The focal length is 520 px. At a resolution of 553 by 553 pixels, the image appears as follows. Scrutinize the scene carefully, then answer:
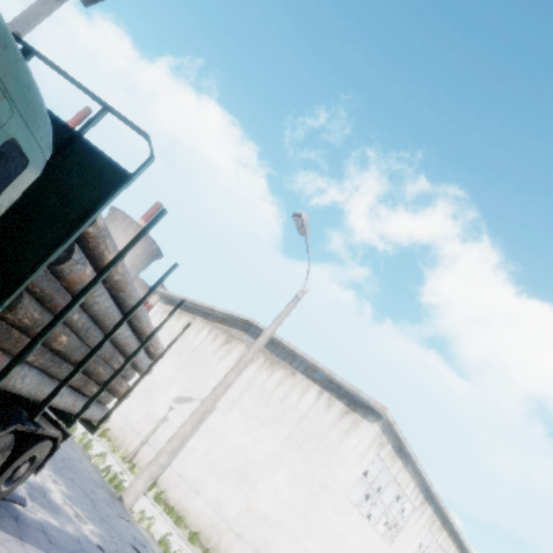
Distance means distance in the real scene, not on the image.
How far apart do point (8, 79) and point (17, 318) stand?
2117 mm

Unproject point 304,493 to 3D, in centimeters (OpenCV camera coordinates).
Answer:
(93, 795, 1872)

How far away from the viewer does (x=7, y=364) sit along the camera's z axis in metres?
4.57

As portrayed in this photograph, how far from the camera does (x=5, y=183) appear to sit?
3.43 m

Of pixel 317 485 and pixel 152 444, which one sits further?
pixel 152 444

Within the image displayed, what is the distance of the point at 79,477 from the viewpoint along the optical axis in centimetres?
1358

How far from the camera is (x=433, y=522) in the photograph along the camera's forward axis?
25.2 meters

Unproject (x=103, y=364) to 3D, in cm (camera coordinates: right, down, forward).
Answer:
(-244, 126, 706)

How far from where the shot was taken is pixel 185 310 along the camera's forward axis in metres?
29.3

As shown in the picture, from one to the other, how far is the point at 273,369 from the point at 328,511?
6.64m

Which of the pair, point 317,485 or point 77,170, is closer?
point 77,170

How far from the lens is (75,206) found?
4247 mm

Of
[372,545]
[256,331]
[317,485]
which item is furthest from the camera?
[256,331]

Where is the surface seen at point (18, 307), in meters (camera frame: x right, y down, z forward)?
(-2.16, 0.27, 4.17)

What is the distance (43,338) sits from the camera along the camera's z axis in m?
4.70

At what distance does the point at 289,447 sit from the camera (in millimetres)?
20291

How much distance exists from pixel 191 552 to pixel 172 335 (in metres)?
13.3

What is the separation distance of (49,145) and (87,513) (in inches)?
401

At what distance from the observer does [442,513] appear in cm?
2537

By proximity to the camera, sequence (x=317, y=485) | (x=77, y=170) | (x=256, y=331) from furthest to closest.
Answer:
(x=256, y=331), (x=317, y=485), (x=77, y=170)

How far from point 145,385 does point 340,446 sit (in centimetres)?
1155

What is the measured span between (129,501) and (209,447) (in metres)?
7.32

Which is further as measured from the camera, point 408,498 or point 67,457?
point 408,498
